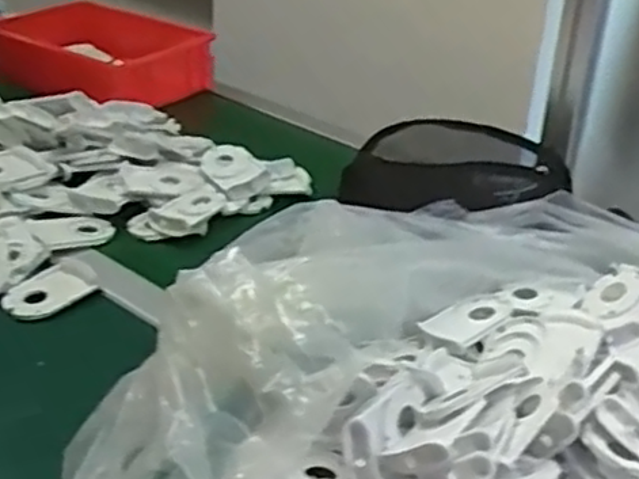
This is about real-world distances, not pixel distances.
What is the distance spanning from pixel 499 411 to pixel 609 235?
1.013 ft

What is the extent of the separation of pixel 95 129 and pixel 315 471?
527 millimetres

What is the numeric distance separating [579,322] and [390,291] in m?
0.161

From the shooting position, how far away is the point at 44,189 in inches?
35.39

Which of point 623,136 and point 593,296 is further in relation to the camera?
point 623,136

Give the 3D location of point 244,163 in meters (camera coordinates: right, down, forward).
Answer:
(-0.084, -0.087, 0.967)

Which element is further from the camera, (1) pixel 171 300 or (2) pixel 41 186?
(2) pixel 41 186

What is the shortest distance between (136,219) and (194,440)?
0.394 metres

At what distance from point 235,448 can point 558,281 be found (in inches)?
14.08

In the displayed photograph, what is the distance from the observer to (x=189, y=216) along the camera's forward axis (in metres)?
0.890

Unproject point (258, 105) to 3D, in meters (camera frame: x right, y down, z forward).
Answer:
(-0.090, -0.202, 1.276)

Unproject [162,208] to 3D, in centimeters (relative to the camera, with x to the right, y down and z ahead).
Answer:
(-16.2, -3.2, 89.3)

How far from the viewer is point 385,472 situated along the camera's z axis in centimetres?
57.4

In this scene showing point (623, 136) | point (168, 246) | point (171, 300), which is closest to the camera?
point (171, 300)

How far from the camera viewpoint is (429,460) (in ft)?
1.763

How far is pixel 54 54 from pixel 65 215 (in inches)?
16.06

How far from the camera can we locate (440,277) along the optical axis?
71.7cm

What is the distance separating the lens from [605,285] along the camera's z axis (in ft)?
2.358

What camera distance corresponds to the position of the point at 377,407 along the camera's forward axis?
0.563 m

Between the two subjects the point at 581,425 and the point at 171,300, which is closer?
the point at 581,425

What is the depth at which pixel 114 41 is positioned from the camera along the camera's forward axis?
1317 mm

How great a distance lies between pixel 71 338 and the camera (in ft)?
2.397

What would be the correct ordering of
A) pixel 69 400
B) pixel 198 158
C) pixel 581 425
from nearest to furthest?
pixel 581 425 → pixel 69 400 → pixel 198 158
